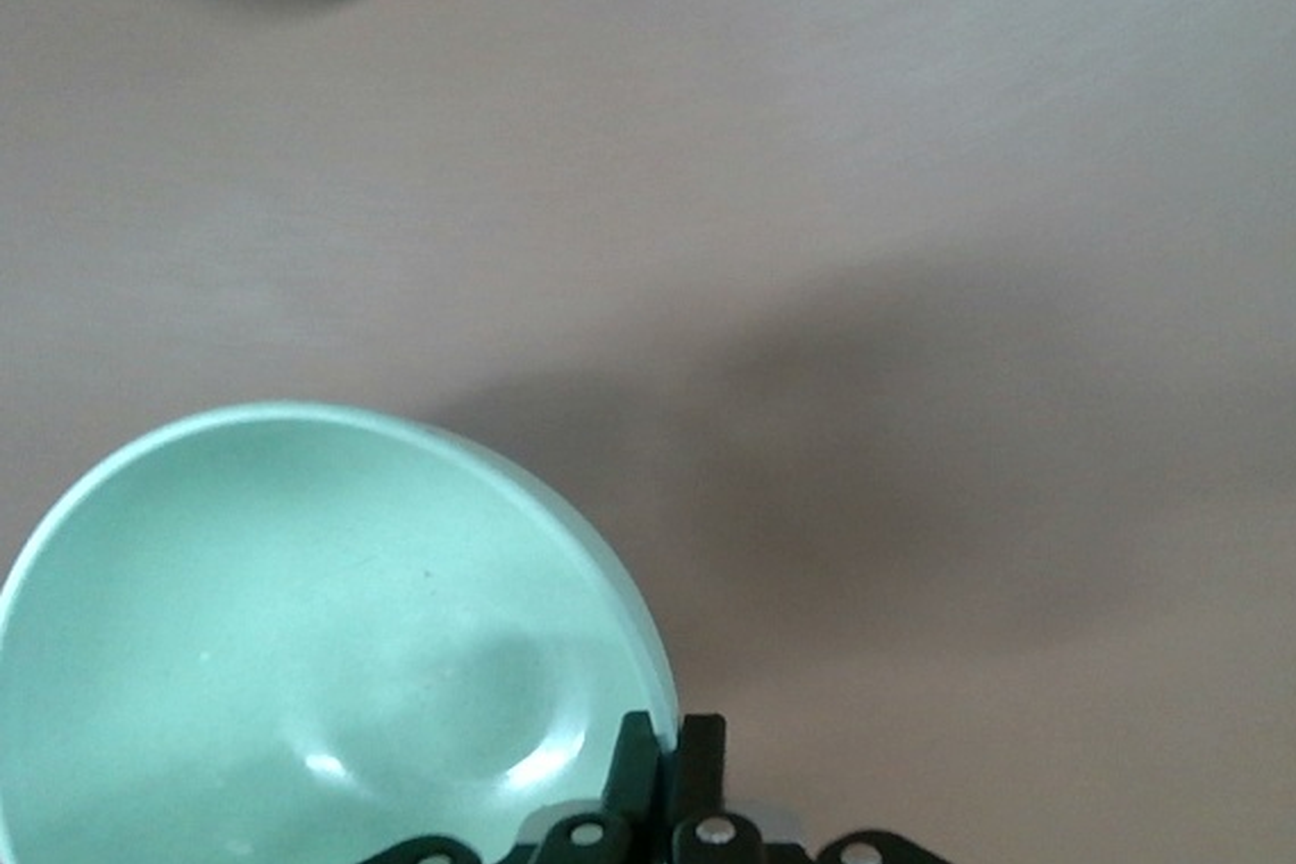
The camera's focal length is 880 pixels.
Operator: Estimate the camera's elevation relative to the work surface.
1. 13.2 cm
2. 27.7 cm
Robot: 2. 27.7 cm
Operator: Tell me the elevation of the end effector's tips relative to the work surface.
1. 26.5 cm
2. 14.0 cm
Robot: 2. 14.0 cm
